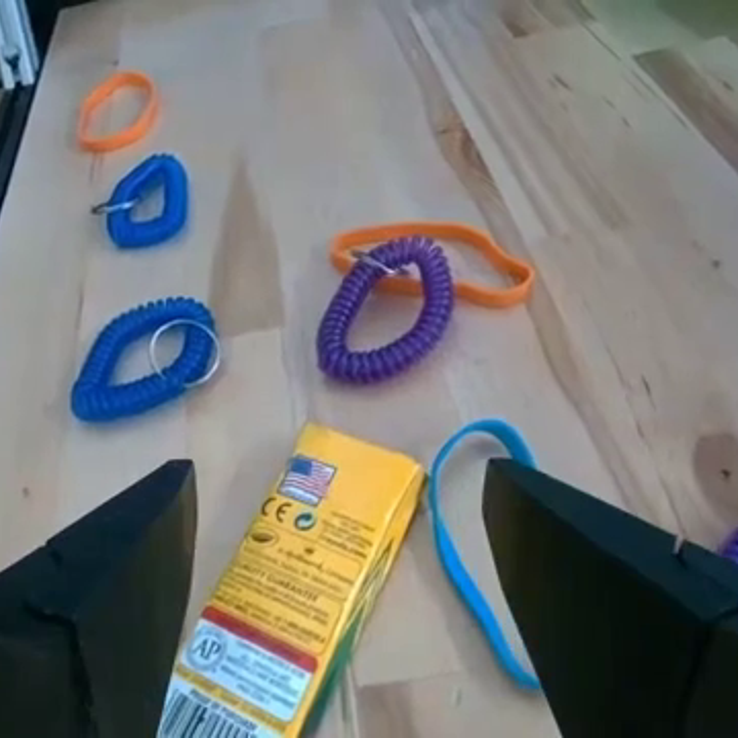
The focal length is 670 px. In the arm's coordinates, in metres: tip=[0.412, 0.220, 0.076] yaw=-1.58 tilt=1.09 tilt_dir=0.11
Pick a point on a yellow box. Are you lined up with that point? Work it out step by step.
Yellow box: at (298, 575)
Where the gripper would land if it went straight down: (408, 644)
Error right in the image: about -0.025 m
Error up in the image: about 0.015 m
Image right, in the arm's axes = (cos(yaw), sin(yaw)) = (cos(-1.58), sin(-1.58)) = (-0.009, -1.000)
Image up, in the arm's axes = (-sin(yaw), cos(yaw)) = (1.000, -0.009)
Move = error right * image right + error up * image up = -0.025 * (-0.009, -1.000) + 0.015 * (1.000, -0.009) = (0.015, 0.025) m
Goal = tip + move = (0.412, 0.220) + (0.015, 0.025) = (0.427, 0.245) m
Length of the move = sqrt(0.015^2 + 0.025^2) = 0.029 m
Lined up (within 0.02 m)? 0.029 >= 0.02, so no
